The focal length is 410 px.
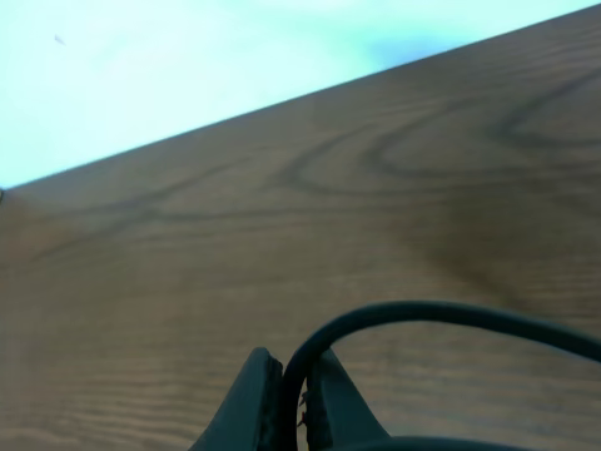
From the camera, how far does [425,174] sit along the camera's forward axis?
1.174ft

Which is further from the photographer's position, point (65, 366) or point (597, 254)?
point (65, 366)

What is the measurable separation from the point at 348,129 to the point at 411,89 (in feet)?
0.23

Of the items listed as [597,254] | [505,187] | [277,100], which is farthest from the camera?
[277,100]

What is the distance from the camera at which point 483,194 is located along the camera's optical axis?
0.33 m

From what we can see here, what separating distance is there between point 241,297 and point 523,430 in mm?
241

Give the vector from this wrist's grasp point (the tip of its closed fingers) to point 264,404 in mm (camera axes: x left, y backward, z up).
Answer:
(3, 23, 2)

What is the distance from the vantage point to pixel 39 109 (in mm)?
478

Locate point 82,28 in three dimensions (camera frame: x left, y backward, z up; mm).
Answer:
(206, -374, 186)

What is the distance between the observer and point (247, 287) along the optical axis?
38.3 cm

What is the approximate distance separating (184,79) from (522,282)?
1.215 ft

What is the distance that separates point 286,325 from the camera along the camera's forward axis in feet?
1.16

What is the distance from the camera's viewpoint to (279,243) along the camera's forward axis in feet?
1.27

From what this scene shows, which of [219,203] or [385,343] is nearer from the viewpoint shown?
[385,343]

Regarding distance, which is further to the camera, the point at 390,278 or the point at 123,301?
the point at 123,301

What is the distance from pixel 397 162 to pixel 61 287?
1.367 ft

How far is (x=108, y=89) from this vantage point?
44.6cm

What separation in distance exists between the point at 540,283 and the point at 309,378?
271mm

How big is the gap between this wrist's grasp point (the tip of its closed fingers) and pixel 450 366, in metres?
0.23

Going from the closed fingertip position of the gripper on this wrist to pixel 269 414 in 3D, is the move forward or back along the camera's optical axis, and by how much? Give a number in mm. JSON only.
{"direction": "back", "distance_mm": 21}

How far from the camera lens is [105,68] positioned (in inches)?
16.45

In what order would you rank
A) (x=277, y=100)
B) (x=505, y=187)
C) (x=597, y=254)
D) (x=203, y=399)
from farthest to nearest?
(x=277, y=100)
(x=203, y=399)
(x=505, y=187)
(x=597, y=254)

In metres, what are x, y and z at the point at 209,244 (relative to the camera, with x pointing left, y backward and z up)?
(0.095, -0.421, -0.020)

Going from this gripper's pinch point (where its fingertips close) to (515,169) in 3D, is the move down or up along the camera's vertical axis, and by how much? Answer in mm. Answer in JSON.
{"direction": "up", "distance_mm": 78}

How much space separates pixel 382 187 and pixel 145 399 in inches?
11.67

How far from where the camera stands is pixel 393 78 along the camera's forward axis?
411 millimetres

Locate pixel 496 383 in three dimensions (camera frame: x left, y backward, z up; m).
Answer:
(-0.133, -0.277, -0.108)
